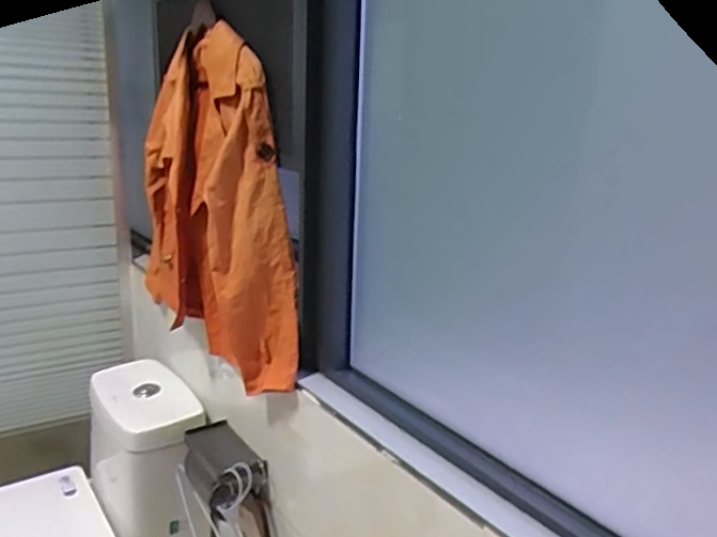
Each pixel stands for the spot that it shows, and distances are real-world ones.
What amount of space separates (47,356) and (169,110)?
30.18 inches

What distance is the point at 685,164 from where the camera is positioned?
7.196ft

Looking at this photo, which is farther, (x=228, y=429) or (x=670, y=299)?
(x=670, y=299)

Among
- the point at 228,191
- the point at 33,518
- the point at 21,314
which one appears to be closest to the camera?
the point at 228,191

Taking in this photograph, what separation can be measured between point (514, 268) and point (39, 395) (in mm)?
1515

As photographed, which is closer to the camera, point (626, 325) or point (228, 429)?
point (228, 429)

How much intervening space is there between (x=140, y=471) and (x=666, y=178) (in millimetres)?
1825

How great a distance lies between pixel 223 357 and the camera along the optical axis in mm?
1299

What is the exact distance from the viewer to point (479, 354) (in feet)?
5.258

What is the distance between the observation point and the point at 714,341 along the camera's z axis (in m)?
2.161

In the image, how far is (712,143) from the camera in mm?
2140

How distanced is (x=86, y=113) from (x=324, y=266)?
24.77 inches

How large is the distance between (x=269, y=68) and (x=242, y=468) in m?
0.698

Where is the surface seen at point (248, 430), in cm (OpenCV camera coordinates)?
(-21.7, 32.0, 132.0)

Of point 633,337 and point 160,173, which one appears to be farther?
point 633,337

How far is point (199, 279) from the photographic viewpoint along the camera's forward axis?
4.220ft

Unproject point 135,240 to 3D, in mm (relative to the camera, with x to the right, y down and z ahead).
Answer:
(-591, -74, 1774)

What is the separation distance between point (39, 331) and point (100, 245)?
268 mm

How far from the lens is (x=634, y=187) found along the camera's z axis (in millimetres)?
2219

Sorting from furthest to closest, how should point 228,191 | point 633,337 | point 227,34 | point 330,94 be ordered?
point 633,337
point 227,34
point 228,191
point 330,94

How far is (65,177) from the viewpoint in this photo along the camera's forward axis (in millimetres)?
1517

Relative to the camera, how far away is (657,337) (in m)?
2.191

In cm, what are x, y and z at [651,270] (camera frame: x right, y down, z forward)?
(98.4, 0.7, 226.0)
